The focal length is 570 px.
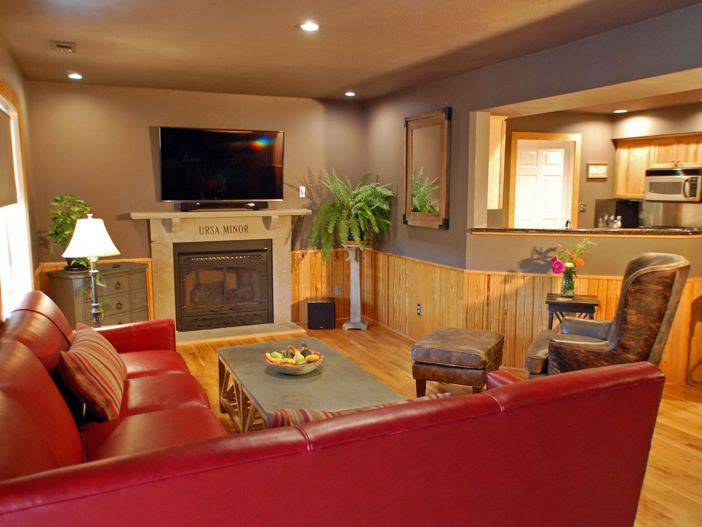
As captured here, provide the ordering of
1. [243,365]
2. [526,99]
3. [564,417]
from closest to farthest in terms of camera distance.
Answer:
[564,417], [243,365], [526,99]

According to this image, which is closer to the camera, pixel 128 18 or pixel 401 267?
pixel 128 18

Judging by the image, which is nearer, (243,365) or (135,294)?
(243,365)

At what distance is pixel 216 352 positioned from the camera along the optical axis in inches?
209

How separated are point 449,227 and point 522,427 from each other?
11.4 ft

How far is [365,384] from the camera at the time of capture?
309cm

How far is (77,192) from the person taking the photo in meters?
5.47

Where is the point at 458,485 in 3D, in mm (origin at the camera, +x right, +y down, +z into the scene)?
(315, 652, 1672)

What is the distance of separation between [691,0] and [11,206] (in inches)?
174

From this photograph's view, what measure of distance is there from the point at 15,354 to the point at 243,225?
13.1 ft

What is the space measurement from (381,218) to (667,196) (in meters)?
3.22

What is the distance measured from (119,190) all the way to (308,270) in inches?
85.0

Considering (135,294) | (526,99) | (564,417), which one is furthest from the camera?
(135,294)

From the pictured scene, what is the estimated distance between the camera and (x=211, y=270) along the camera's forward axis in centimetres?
606

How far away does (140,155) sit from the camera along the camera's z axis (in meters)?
5.66

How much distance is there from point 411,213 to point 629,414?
3.83 metres

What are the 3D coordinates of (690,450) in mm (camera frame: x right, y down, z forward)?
(1890, 1037, 3172)

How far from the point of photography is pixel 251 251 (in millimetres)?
6185

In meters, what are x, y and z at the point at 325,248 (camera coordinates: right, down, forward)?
(-0.27, -0.16, 6.14)

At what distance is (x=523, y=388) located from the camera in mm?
1792

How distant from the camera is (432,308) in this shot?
5388 millimetres

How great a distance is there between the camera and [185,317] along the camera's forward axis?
5.93 metres

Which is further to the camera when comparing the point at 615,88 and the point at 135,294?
the point at 135,294
